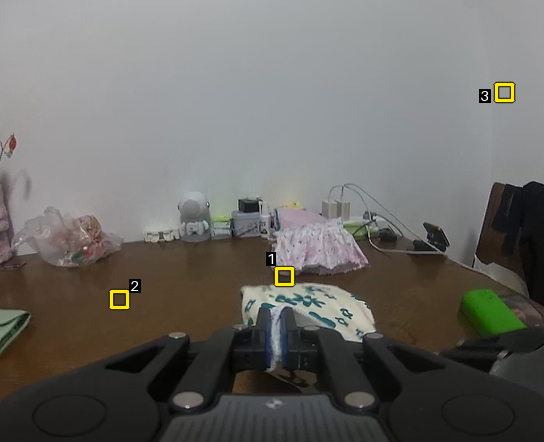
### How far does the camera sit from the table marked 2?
Roughly 0.421 m.

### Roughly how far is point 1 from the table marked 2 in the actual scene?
Roughly 0.293 m.

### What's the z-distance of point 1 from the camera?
Roughly 0.518 m.

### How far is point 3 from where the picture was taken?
Roughly 0.905 m.

